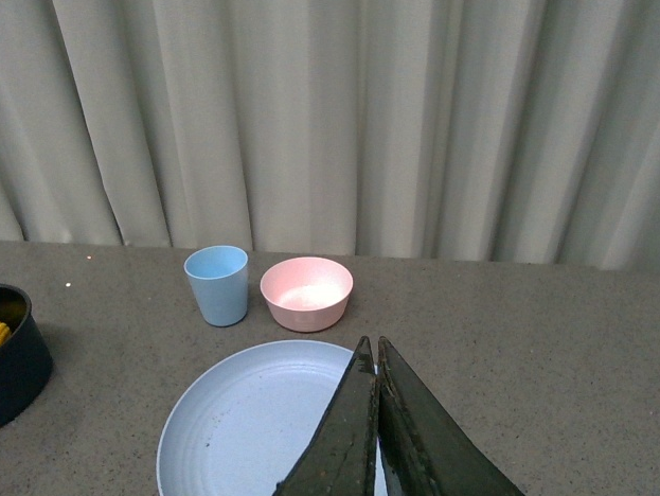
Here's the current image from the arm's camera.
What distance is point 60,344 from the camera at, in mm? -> 513 millimeters.
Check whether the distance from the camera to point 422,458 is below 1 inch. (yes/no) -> No.
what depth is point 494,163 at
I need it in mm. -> 603 millimeters.
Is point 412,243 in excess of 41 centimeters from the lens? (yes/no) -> Yes.
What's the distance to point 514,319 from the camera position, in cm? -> 54.3 centimeters.
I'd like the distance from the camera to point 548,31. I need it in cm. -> 54.6 centimeters.
